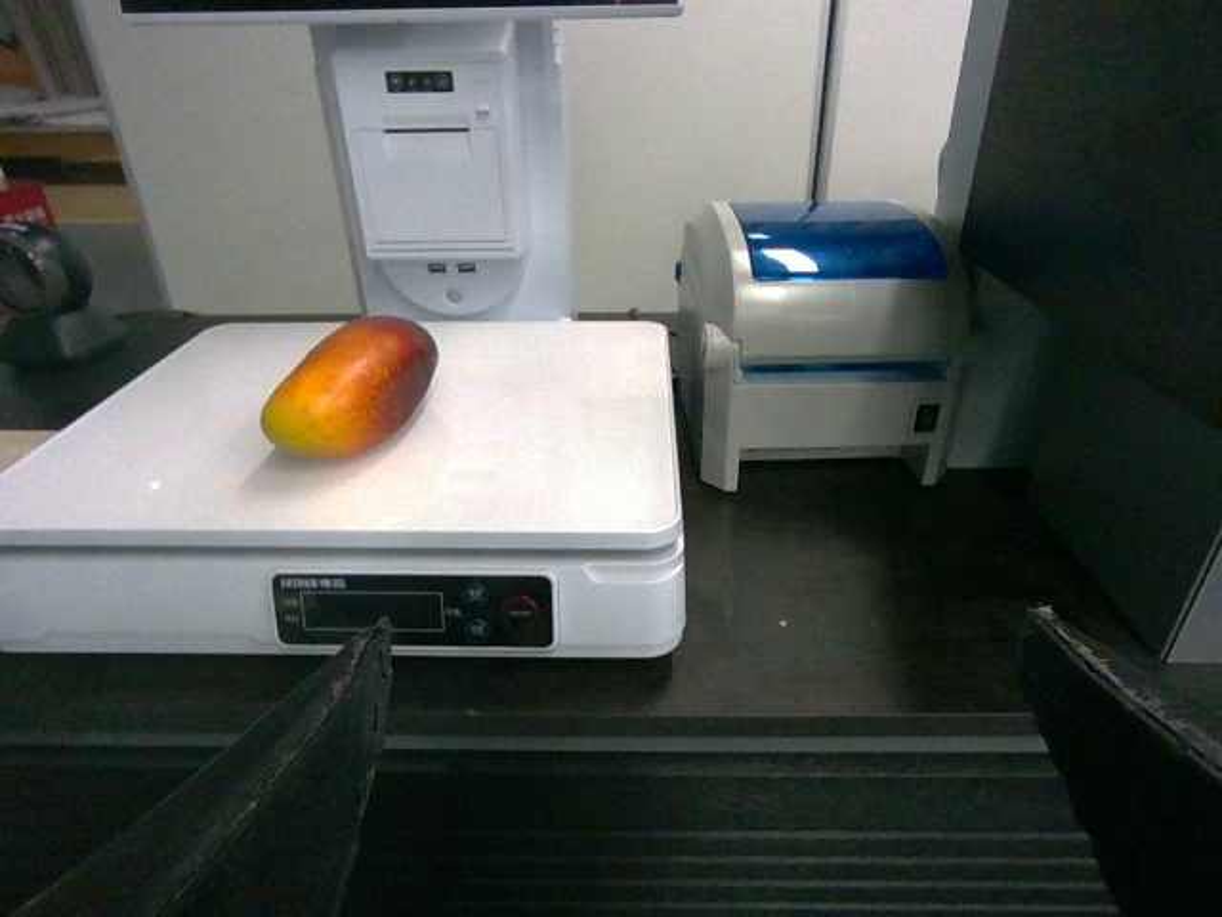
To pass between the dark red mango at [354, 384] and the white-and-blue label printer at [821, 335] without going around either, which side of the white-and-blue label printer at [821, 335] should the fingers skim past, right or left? Left.
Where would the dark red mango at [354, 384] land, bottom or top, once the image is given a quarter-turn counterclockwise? Bottom.
